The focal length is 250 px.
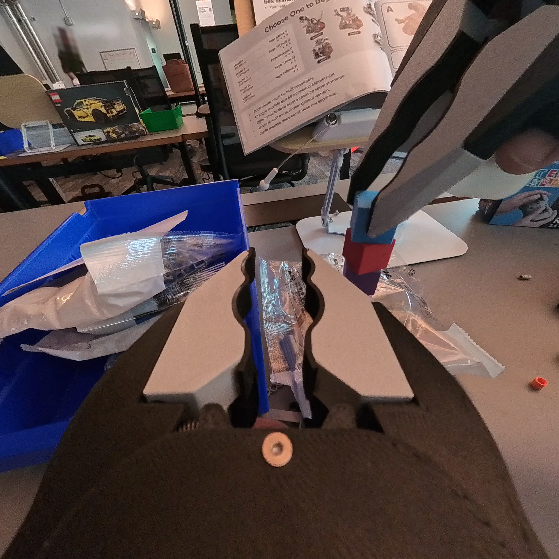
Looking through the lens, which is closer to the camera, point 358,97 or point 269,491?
point 269,491

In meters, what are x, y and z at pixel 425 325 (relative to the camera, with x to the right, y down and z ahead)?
(0.138, 0.043, 0.235)

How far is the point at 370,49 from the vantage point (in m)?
0.227

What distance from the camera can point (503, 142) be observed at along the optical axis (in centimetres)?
9.2

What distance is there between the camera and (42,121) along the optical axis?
1.377 meters

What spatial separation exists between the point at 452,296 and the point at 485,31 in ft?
0.822

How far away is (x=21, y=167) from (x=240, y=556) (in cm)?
223.5

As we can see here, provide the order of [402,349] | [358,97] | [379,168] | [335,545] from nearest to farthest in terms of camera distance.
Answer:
[335,545] < [402,349] < [379,168] < [358,97]

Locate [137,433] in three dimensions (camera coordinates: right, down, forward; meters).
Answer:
(-0.032, 0.034, 0.055)

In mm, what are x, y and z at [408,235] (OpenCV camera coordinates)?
(202, -70, 386)

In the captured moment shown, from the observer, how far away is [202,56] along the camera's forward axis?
943 millimetres

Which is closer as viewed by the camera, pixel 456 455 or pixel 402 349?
pixel 456 455

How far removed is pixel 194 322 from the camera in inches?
3.33

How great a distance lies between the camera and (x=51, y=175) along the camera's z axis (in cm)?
150.5

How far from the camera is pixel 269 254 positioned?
1.262 ft

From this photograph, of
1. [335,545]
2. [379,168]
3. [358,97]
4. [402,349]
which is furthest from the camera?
[358,97]

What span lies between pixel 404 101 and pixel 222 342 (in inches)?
5.90

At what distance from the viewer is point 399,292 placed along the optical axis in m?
0.274

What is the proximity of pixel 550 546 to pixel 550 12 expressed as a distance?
25.8 cm

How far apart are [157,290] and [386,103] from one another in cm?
18.1

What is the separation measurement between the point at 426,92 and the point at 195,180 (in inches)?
78.13

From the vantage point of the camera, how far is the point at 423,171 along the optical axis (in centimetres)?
11.1

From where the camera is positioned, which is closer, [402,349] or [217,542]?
[217,542]
